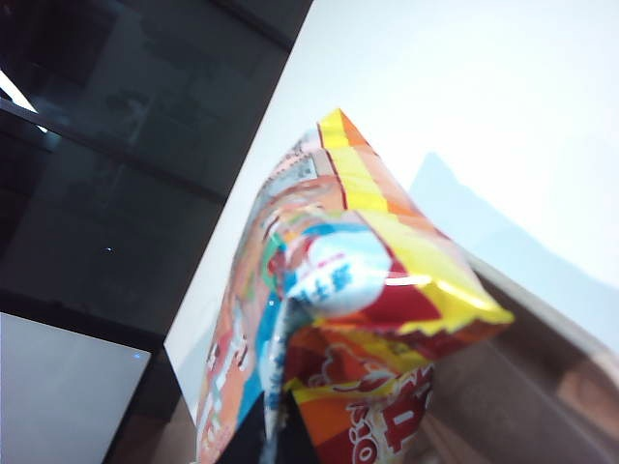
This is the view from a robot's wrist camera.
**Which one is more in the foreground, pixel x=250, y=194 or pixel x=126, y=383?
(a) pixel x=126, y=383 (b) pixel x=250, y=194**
(b) pixel x=250, y=194

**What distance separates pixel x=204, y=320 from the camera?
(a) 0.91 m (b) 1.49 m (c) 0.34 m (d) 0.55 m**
(d) 0.55 m

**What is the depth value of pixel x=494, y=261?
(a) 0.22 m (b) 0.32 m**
(a) 0.22 m

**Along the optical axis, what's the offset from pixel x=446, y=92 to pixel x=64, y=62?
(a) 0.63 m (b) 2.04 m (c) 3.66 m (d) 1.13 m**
(b) 2.04 m

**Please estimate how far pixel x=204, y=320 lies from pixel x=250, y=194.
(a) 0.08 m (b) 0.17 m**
(b) 0.17 m

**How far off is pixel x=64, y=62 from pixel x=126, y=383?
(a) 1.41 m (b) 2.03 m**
(b) 2.03 m

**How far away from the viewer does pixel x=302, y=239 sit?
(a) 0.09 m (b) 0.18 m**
(a) 0.09 m

